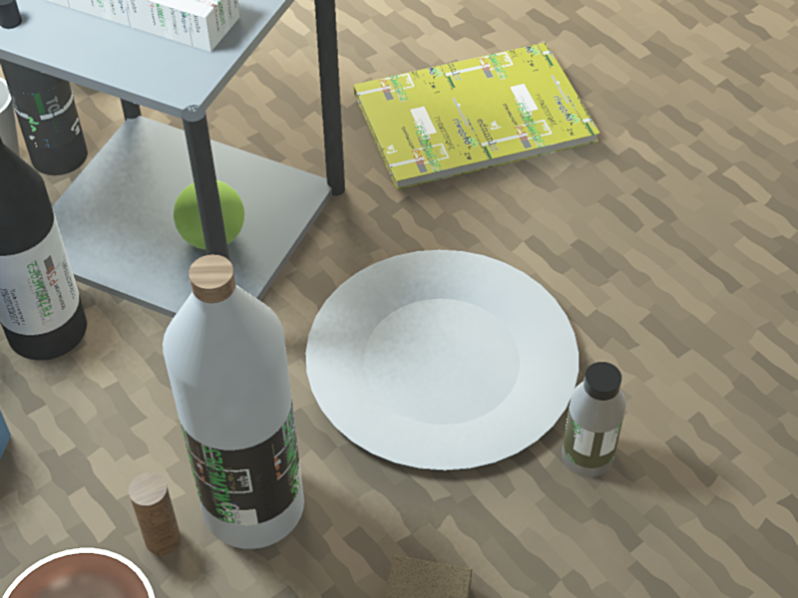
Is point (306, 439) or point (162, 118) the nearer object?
point (306, 439)

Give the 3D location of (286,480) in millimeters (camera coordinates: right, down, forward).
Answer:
(-90, 146, 1055)

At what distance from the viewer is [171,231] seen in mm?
1316

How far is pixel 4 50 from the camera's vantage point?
3.485 ft

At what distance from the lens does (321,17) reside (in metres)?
1.180

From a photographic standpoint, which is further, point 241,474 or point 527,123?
point 527,123

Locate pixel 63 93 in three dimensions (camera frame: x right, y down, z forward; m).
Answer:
(-0.336, -0.206, 1.313)

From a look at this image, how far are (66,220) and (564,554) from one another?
0.602 metres

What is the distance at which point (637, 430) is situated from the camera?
1178 millimetres

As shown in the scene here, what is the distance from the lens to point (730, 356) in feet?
4.030

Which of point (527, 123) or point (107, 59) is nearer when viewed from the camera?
point (107, 59)

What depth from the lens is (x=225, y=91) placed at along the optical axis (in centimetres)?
146.2

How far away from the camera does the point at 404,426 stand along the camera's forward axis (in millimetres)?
1172

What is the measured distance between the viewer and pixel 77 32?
3.528 ft

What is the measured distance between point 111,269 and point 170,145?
0.177 m

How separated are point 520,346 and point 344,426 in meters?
0.188

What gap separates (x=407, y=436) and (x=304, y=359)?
0.438 feet
